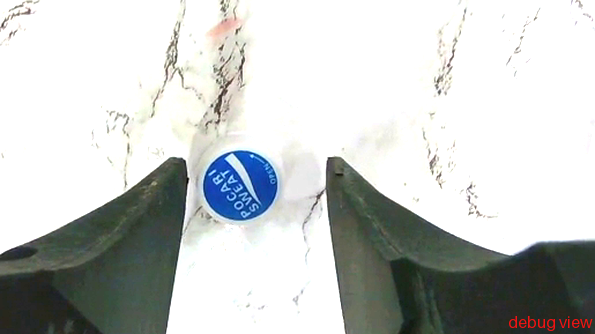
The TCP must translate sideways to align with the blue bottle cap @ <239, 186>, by 5 millimetres to the left.
